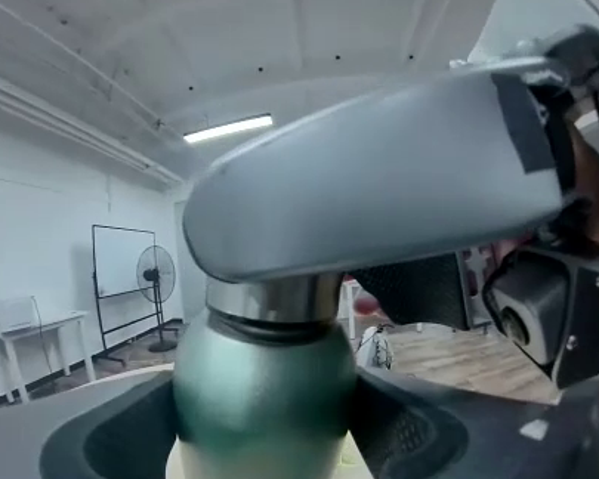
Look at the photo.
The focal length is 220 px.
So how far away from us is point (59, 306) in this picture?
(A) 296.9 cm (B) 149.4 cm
B
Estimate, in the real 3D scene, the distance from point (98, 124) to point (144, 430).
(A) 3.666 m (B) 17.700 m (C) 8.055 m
A
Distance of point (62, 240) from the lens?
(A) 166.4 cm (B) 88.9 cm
A
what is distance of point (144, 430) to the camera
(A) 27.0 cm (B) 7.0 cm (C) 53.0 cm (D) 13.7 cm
B
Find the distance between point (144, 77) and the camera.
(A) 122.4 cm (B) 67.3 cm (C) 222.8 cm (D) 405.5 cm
C
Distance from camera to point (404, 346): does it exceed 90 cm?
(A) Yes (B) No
A
